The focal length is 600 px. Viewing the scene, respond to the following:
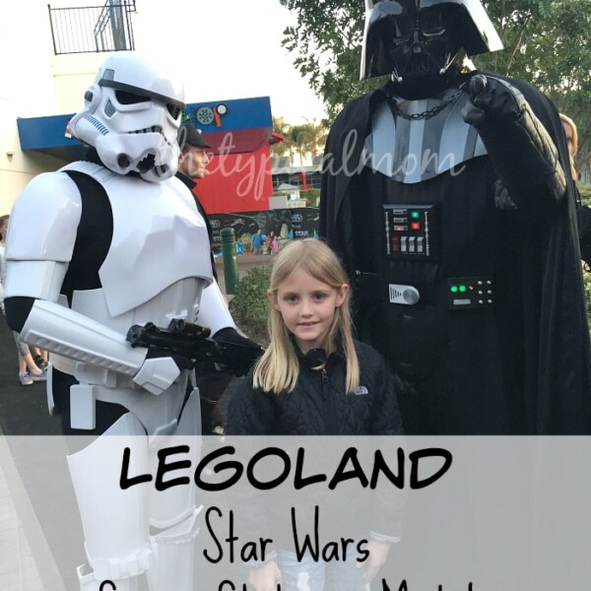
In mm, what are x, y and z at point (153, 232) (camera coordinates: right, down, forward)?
(-405, -178, 1719)

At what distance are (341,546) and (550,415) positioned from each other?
674mm

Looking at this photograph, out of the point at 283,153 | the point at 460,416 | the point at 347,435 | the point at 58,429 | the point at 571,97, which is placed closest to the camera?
the point at 347,435

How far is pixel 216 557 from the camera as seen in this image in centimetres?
263

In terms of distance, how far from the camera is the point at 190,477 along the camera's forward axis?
1.92 metres

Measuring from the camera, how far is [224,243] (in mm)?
8352

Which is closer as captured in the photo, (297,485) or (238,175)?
(297,485)

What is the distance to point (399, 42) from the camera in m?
1.72

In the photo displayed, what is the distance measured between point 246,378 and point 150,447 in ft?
1.50

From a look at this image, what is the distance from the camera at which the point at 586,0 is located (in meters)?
5.99

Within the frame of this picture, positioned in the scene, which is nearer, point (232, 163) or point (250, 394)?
point (250, 394)

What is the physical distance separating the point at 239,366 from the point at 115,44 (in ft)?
43.3

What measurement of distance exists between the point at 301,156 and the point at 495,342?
4593cm

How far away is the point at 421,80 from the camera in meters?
1.71

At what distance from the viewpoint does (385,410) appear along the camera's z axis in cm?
157

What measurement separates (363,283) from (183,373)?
64cm

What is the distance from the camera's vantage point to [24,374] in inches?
221

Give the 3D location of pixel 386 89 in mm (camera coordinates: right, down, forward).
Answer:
(280, -634, 1855)

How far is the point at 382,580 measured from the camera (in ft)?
6.73

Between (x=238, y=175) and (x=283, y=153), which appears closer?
(x=238, y=175)

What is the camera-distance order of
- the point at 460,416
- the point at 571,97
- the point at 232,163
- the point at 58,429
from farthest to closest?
the point at 232,163
the point at 571,97
the point at 58,429
the point at 460,416

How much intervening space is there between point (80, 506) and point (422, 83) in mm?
1550

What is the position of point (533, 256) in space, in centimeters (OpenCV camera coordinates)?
(68, -11, 172)
